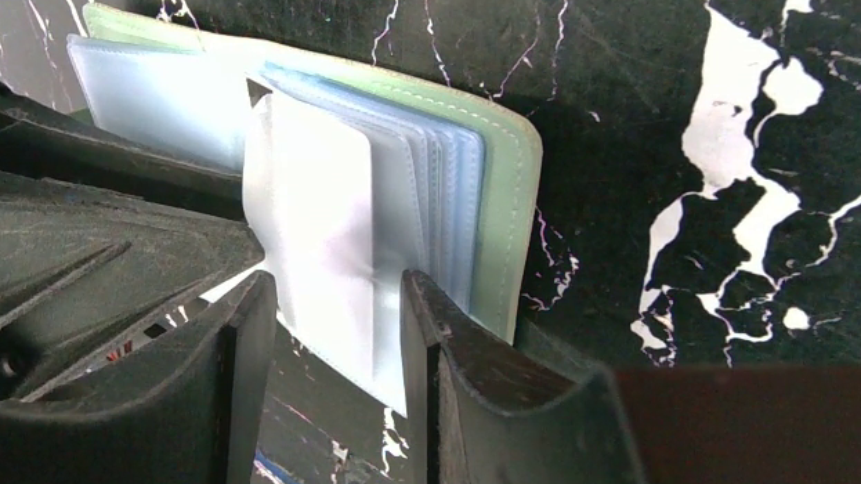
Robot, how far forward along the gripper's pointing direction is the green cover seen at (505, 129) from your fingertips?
around 0.7 cm
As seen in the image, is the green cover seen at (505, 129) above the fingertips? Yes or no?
yes
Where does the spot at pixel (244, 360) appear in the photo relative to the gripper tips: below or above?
below
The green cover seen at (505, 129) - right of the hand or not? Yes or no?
yes
